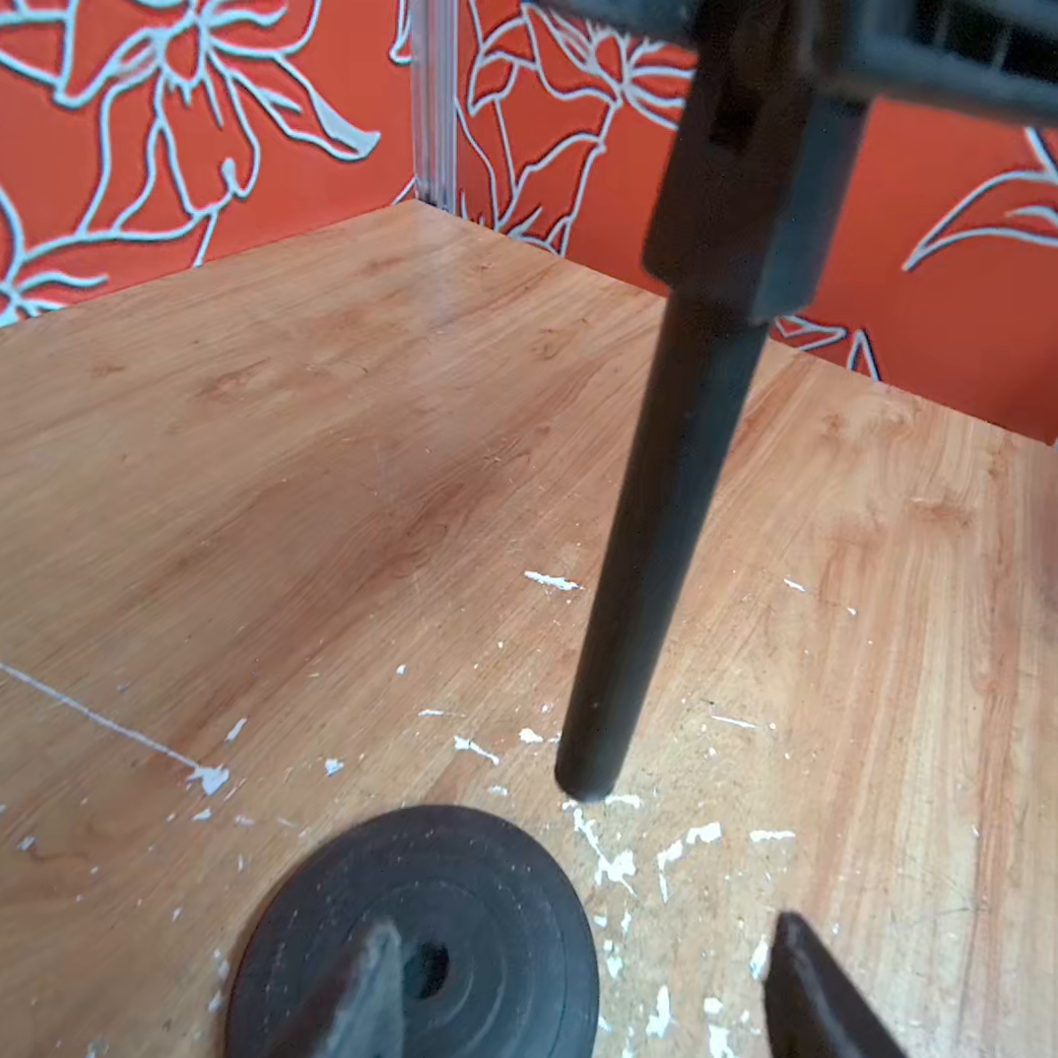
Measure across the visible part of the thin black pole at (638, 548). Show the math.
Physical span ≈ 1.5 cm
Edge pixels: (609, 539), (688, 565)
Span in the image = √((688 - 609)² + (565 - 539)²) = 83 px
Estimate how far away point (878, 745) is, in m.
0.312
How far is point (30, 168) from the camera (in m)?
0.453
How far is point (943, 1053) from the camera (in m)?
0.226
